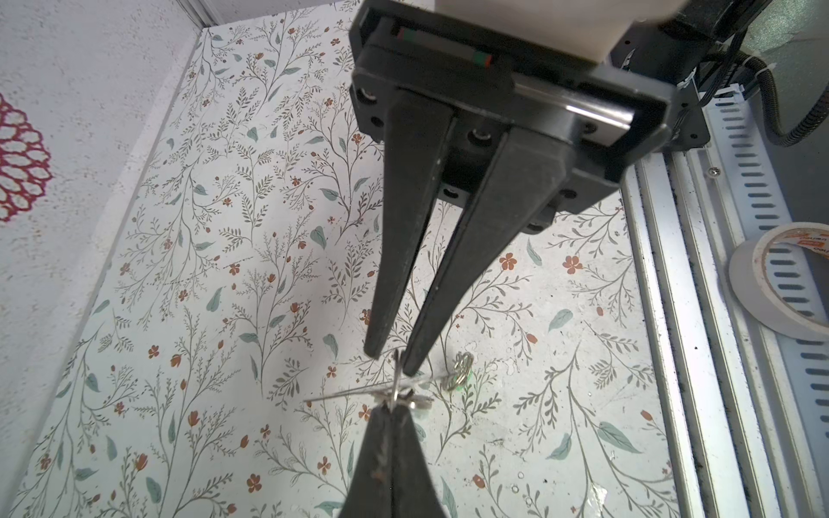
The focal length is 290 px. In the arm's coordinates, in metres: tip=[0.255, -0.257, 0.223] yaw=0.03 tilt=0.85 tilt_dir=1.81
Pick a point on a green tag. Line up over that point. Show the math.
Green tag: at (453, 386)
Going straight down, the gripper lands at: (437, 388)
Gap right in the picture ≈ 0.015 m
Gap up in the picture ≈ 0.002 m
Picture right, in the arm's axes = (cos(yaw), sin(yaw)) = (cos(0.03), sin(0.03)) = (1.000, 0.030)
Picture up, in the arm's axes = (-sin(yaw), cos(yaw)) = (-0.030, 1.000)
Move = gap right * picture right + gap up * picture up = 0.015 * (1.000, 0.030) + 0.002 * (-0.030, 1.000) = (0.015, 0.002) m
Goal = tip + move = (0.255, -0.257) + (0.015, 0.002) = (0.270, -0.255) m
Length of the move = sqrt(0.015^2 + 0.002^2) = 0.015 m
Lined up before the move (within 0.02 m)? 0.015 < 0.02, so yes
